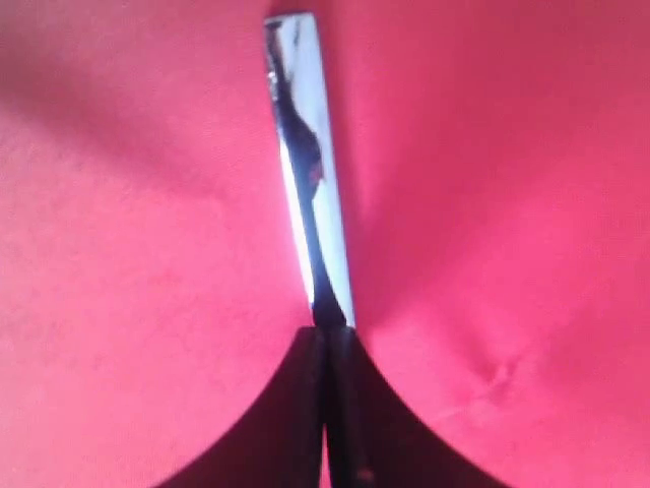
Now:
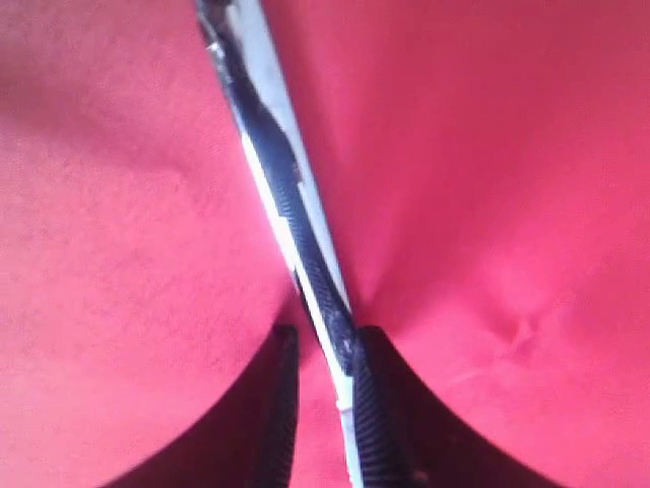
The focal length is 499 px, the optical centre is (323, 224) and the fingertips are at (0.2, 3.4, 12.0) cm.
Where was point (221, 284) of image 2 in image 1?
[240, 307]
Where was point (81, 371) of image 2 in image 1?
[99, 383]
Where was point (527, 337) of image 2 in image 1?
[504, 379]
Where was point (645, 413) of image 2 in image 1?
[605, 464]
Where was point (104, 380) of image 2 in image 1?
[117, 392]
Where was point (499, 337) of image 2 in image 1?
[478, 376]
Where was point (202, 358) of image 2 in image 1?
[210, 376]
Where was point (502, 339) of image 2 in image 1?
[481, 378]
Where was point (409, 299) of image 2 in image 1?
[402, 330]
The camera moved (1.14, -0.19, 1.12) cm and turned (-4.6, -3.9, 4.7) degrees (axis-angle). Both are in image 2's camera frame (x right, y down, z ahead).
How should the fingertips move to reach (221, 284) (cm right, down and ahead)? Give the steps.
In image 1: (240, 307)
Lens distortion: small
With the camera's turn undone = (240, 307) rotated by (4.6, 3.9, -4.7) degrees = (281, 271)
Parallax in x = 281 - 221 = 60 px
Pixels from centre = 281 - 323 = -42 px
Depth = (focal length * move right - pixels from centre * move ahead) / parallax = (499 * 1.14 - (-42) * 1.12) / 60 = (568.86 - (-47.04)) / 60 = 615.9 / 60 = 10.3 cm
Right of the camera = (x - centre x) * depth / focal length = (221 - 323) * 10.3 / 499 = -2.1 cm
Down from the camera = (y - centre y) * depth / focal length = (284 - 224) * 10.3 / 499 = 1.2 cm
From the fingertips = (right, down, depth) - fingertips = (-2.1, 1.2, 10.3) - (0.2, 3.4, 12.0) = (-2.3, -2.2, -1.7) cm
Would the fingertips close on that exact spot? no
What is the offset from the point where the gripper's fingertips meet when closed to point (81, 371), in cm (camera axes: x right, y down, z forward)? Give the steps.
In image 1: (99, 383)
Lens distortion: small
With the camera's turn undone = (99, 383) rotated by (4.6, 3.9, -4.7) degrees = (155, 352)
Parallax in x = 155 - 81 = 74 px
Pixels from centre = 155 - 323 = -168 px
Depth = (focal length * move right - pixels from centre * move ahead) / parallax = (499 * 1.14 - (-168) * 1.12) / 74 = (568.86 - (-188.16)) / 74 = 757.02 / 74 = 10.2 cm
Right of the camera = (x - centre x) * depth / focal length = (81 - 323) * 10.2 / 499 = -4.9 cm
Down from the camera = (y - centre y) * depth / focal length = (371 - 224) * 10.2 / 499 = 3.0 cm
From the fingertips = (right, down, depth) - fingertips = (-4.9, 3.0, 10.2) - (0.2, 3.4, 12.0) = (-5.1, -0.4, -1.8) cm
Would the fingertips close on that exact spot? no
